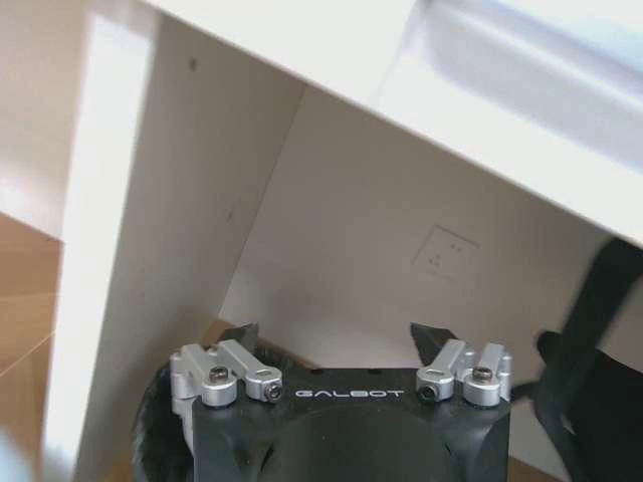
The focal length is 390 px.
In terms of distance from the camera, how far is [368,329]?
76.6 centimetres

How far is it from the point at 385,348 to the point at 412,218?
0.902ft

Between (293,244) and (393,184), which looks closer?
(393,184)

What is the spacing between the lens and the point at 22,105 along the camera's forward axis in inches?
28.86

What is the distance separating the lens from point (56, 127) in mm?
734

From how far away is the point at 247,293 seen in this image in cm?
78.2

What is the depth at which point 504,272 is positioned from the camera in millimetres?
678

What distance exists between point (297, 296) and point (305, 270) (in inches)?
2.38

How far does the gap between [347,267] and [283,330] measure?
7.75 inches

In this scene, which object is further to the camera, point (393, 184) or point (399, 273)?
point (399, 273)

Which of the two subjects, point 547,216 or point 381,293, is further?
point 381,293

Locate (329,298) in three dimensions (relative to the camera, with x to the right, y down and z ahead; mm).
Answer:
(24, 105, 757)

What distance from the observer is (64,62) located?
2.247 feet

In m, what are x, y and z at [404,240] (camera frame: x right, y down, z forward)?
(0.153, -0.007, 0.685)

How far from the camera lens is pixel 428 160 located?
25.03 inches

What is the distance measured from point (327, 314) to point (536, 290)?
0.377 m

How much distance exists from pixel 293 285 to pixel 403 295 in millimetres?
207

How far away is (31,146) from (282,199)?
0.517 metres

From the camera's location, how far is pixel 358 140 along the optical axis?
0.641 m

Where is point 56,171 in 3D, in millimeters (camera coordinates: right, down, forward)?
(-522, -147, 784)

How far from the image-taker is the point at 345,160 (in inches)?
25.79
